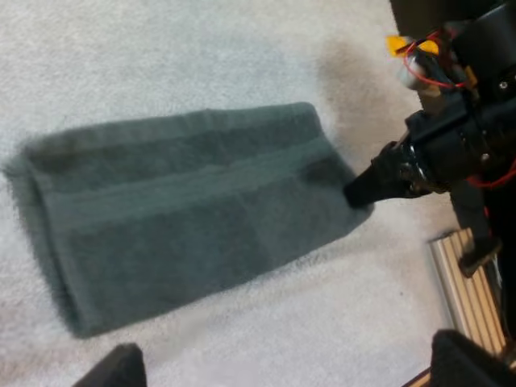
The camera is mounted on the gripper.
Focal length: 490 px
Question: Across, is the folded towel at <176, 210> bigger than 10 in? Answer yes or no.
Answer: No

Question: i need the depth for the folded towel at <176, 210>
Roughly is fine.
Answer: 14 in

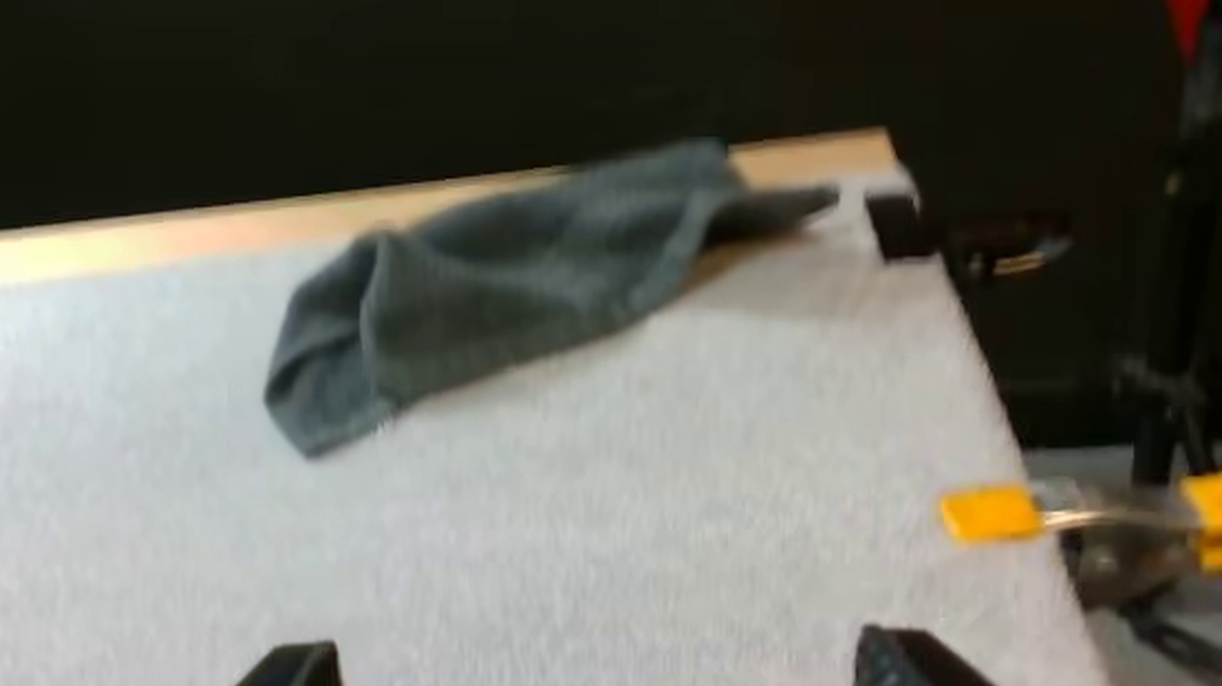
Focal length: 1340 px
Question: i need the depth for the crumpled towel at <519, 283>
Roughly is fine.
Answer: 25 in

